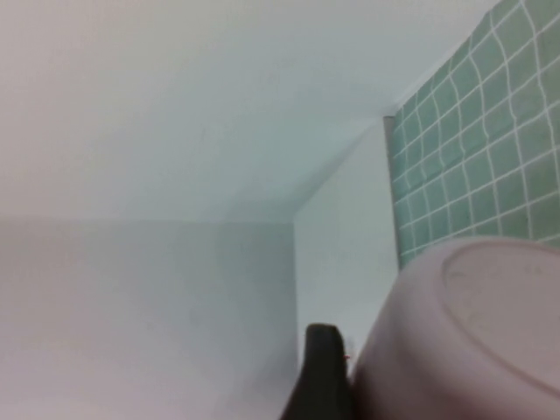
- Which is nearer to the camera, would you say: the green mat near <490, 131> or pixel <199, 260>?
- the green mat near <490, 131>
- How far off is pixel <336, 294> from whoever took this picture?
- around 103.0 cm
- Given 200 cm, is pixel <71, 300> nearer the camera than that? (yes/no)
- yes
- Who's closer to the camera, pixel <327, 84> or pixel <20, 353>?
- pixel <327, 84>
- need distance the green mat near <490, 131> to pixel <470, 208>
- around 9.2 cm
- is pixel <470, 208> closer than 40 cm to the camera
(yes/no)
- no
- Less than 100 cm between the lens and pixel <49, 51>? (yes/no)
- yes
